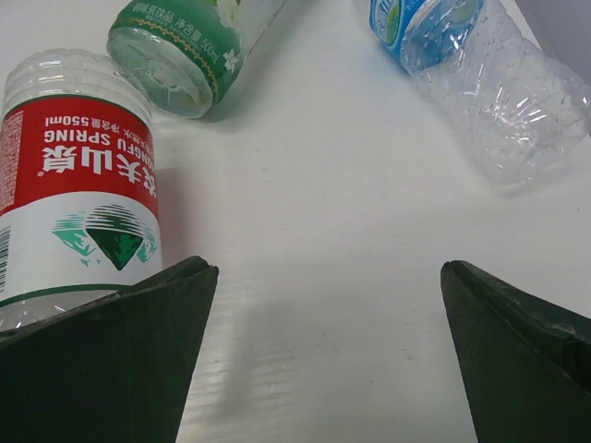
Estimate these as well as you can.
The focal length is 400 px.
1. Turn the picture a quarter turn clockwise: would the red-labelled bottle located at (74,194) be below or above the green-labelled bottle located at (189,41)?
Above.
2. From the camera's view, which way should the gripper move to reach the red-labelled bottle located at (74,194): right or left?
Left.
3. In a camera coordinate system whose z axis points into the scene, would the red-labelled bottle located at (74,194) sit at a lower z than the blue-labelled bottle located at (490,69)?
Yes.
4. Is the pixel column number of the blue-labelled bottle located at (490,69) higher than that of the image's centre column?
Yes.
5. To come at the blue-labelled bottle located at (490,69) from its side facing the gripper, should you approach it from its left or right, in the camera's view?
Left.
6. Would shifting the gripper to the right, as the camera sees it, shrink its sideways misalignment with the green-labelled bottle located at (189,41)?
No.
